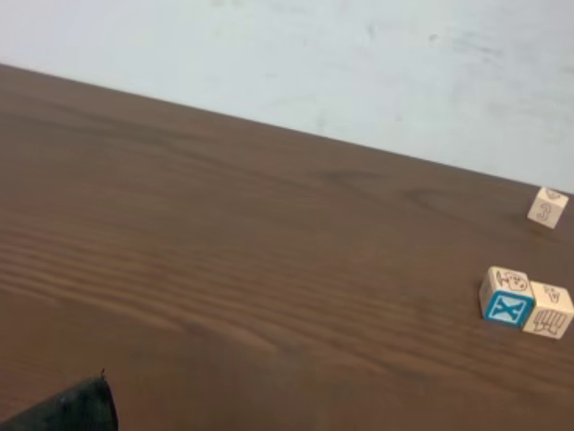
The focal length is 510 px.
viewer distance to the spot at column 459, row 75 = 54 cm
foreground pick, the spot at column 287, row 143 vs the spot at column 232, row 178 = the spot at column 232, row 178
point-to-point distance the spot at column 459, row 75–the spot at column 372, row 5 = 12 cm
